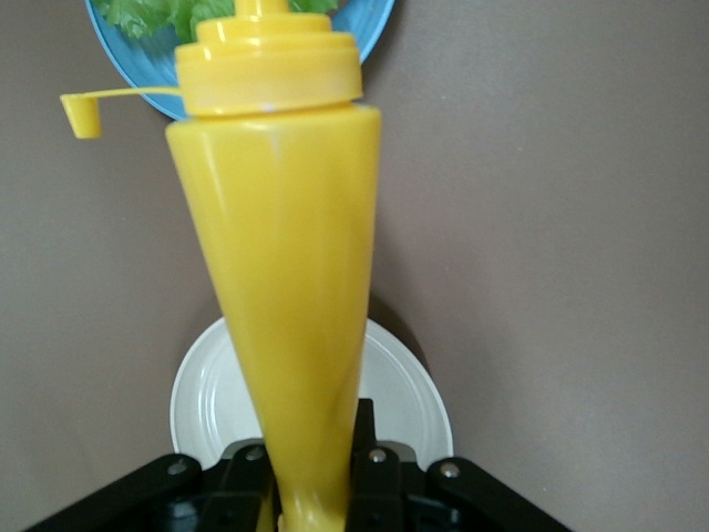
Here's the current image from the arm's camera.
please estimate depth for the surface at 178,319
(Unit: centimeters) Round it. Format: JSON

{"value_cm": 32}

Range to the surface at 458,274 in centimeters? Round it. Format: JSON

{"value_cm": 28}

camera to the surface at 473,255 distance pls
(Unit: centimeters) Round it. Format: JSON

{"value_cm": 27}

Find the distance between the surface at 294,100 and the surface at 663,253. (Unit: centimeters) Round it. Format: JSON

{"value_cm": 26}

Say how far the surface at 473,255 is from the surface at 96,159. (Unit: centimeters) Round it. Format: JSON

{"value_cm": 28}

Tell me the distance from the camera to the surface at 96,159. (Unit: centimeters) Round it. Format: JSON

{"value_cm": 31}

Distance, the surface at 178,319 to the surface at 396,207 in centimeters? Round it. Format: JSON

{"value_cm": 18}

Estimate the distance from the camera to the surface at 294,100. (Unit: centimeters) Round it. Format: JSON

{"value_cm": 8}

